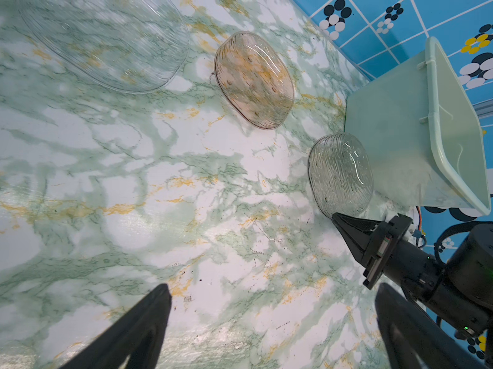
Report fingertip-to-grey plate seen at (340, 174) range. Report lengths in metres.
Answer:
0.423 meters
